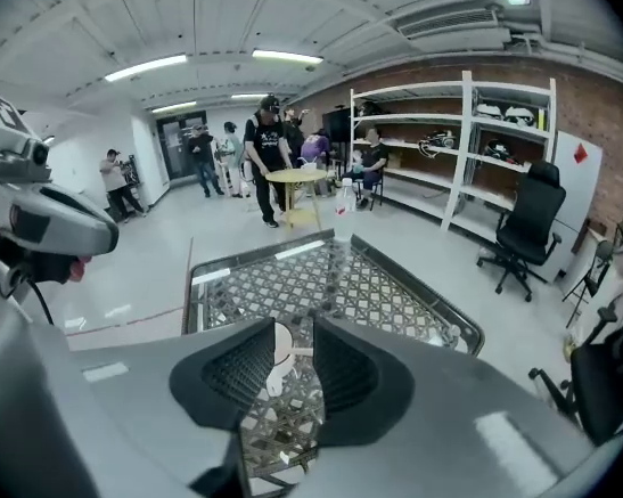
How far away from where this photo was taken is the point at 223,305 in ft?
1.367

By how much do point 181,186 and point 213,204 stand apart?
360.3 centimetres

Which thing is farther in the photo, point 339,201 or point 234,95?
point 234,95

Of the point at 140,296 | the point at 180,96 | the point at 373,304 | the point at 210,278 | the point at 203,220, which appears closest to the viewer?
the point at 373,304

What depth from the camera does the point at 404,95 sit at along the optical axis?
1.981 metres

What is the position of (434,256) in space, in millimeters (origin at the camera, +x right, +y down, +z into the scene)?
(1267, 96, 1597)

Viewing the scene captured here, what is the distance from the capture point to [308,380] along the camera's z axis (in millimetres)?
278

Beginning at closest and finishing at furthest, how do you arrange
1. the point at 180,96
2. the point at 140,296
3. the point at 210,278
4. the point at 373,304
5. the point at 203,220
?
the point at 373,304 → the point at 210,278 → the point at 140,296 → the point at 203,220 → the point at 180,96

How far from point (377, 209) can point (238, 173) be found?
8.771 ft

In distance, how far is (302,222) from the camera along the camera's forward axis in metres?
1.619

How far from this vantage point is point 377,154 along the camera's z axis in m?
2.280

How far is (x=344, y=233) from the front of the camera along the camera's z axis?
626mm

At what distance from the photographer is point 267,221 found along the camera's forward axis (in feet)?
7.128

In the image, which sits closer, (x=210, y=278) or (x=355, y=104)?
(x=210, y=278)

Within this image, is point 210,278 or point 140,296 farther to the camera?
point 140,296

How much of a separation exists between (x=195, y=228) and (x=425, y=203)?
352.1 cm

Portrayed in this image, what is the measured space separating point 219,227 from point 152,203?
9.656 ft

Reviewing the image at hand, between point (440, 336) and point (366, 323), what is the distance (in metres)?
0.175

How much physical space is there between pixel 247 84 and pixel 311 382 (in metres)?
5.913

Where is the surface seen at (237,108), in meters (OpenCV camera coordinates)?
(-2.395, -4.654, 4.363)

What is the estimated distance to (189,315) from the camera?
37.2cm

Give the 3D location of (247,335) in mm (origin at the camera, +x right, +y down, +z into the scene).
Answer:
(-32, 45, 80)

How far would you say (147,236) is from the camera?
2076mm
